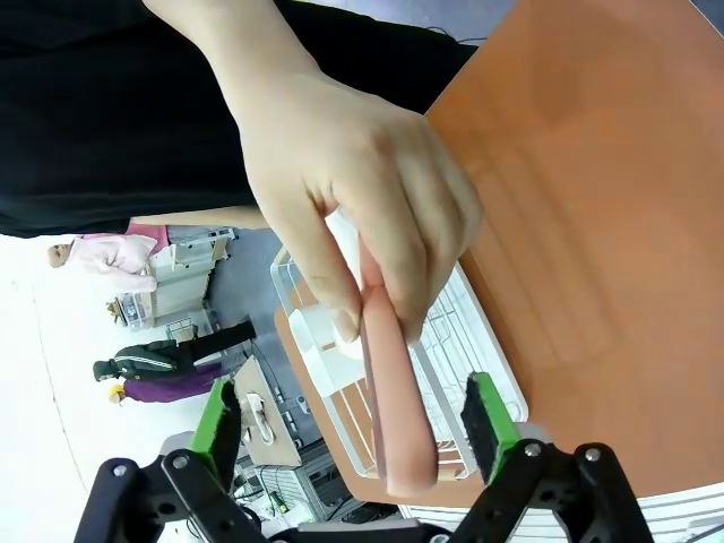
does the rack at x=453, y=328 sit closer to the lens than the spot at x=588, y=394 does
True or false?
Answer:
false
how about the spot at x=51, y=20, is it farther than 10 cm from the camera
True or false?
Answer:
true
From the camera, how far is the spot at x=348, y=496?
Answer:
198.6 cm
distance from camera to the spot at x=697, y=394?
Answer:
31.7 cm
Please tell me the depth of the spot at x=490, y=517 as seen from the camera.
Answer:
7.9 cm
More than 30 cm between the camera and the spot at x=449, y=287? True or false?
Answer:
true
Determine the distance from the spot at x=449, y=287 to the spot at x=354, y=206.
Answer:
42.5 cm
